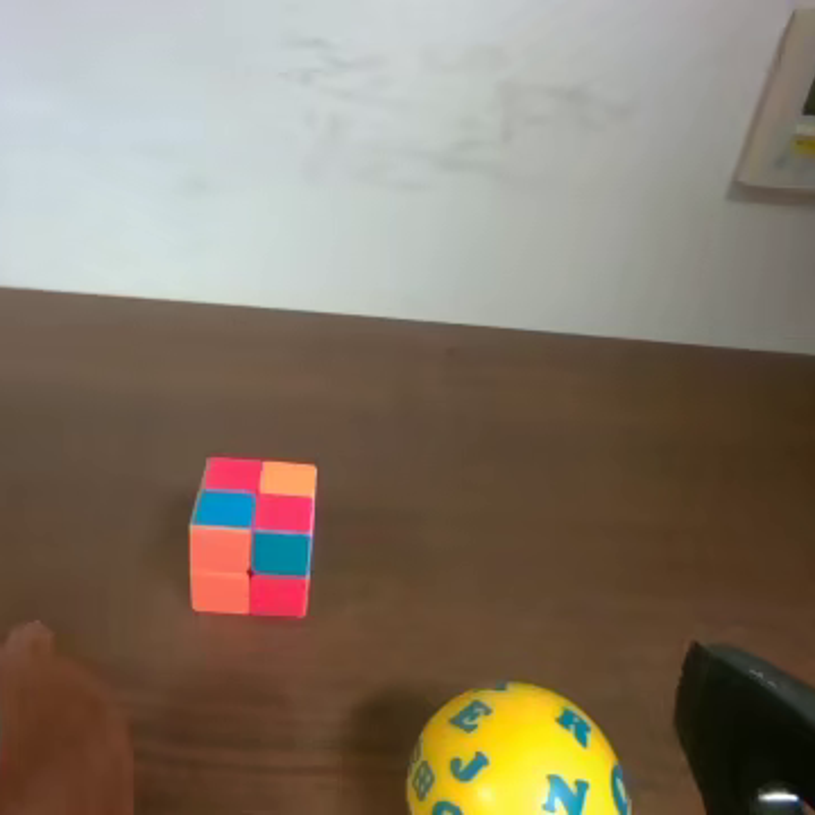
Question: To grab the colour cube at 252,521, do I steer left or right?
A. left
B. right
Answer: A. left

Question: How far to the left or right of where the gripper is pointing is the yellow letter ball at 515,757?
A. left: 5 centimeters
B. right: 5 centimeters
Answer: B. right: 5 centimeters

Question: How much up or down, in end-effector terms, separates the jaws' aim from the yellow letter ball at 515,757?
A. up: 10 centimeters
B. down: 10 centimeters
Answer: B. down: 10 centimeters

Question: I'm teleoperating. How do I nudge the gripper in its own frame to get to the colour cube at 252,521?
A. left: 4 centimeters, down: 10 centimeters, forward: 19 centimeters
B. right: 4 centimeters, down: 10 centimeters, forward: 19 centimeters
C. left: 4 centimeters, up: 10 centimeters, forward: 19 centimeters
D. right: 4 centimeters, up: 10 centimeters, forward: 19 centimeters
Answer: A. left: 4 centimeters, down: 10 centimeters, forward: 19 centimeters

